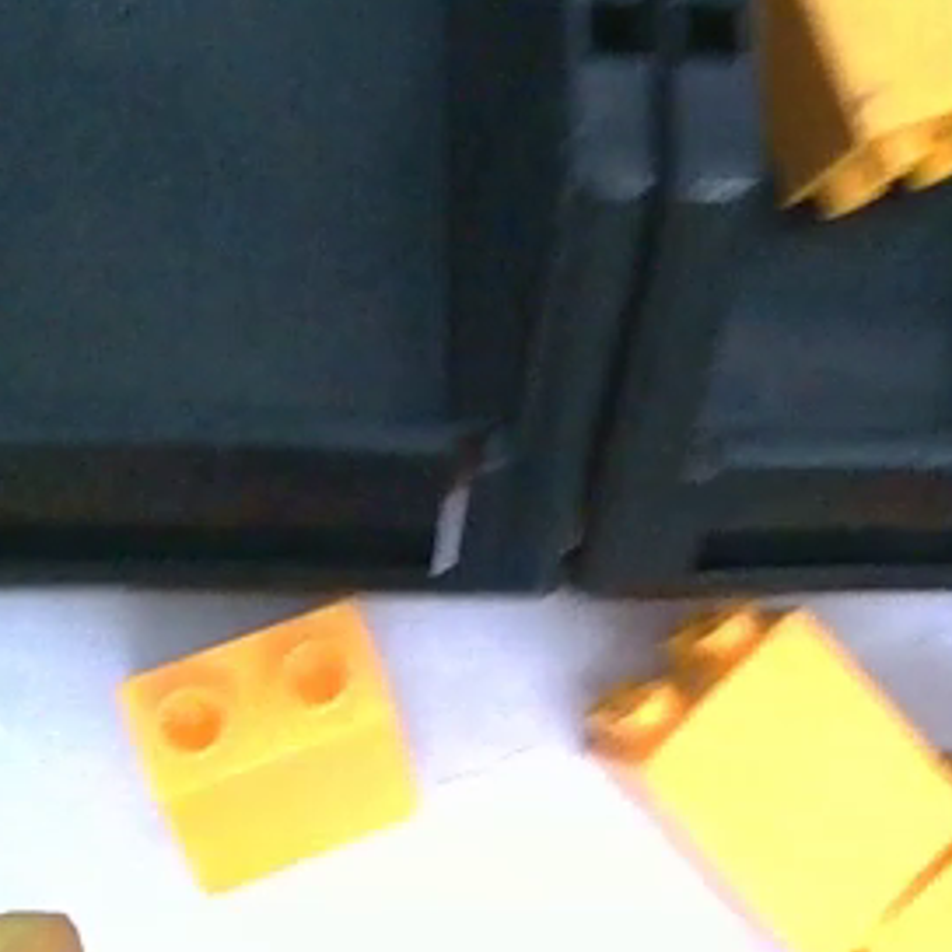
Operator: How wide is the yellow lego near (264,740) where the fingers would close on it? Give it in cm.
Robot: 3.2 cm
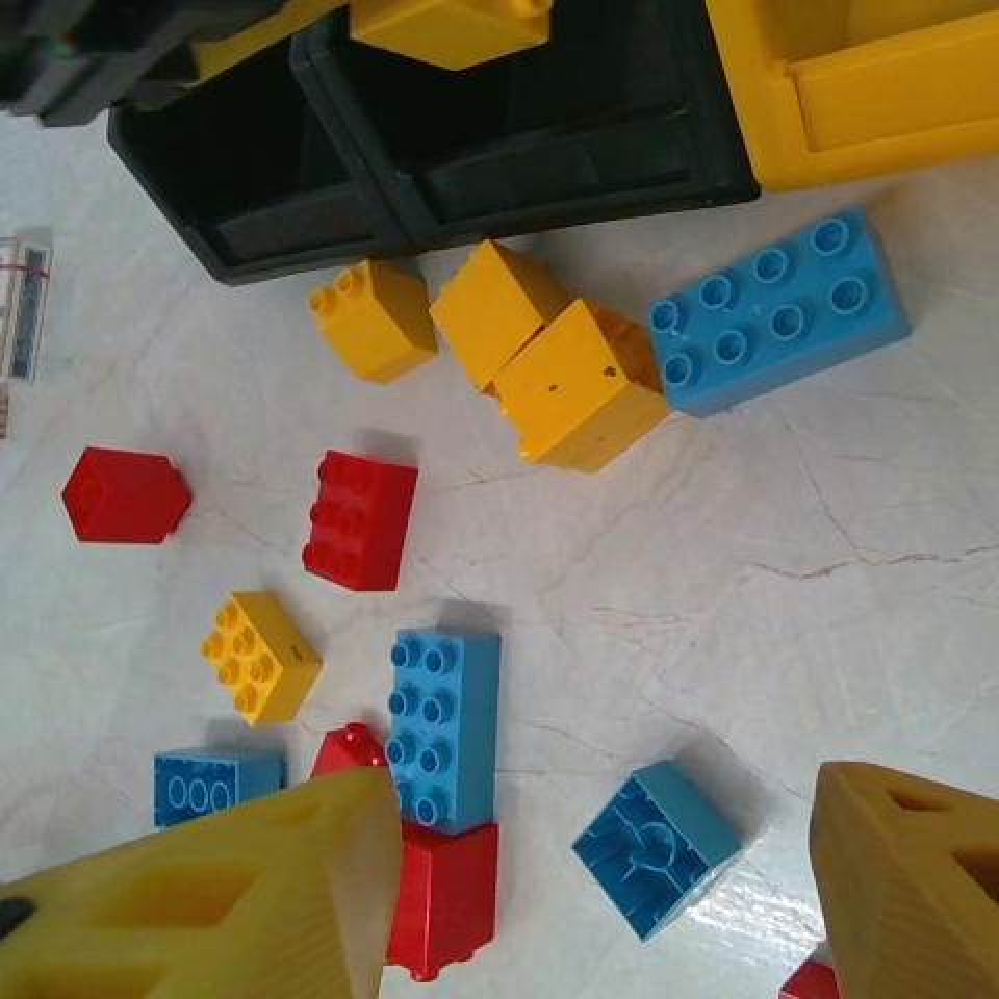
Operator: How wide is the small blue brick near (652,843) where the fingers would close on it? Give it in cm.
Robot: 3.9 cm
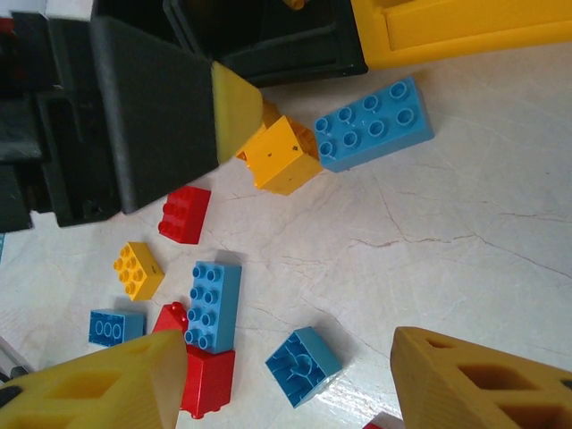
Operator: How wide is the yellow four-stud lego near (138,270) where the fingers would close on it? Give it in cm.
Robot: 3.7 cm
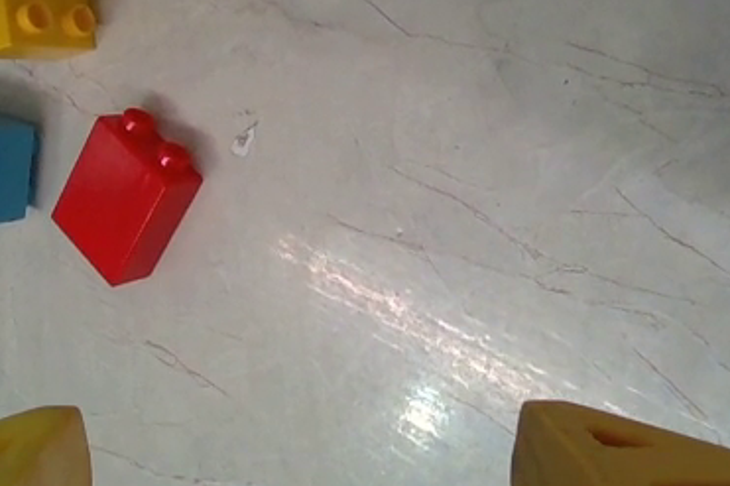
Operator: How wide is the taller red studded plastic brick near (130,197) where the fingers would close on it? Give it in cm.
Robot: 3.5 cm
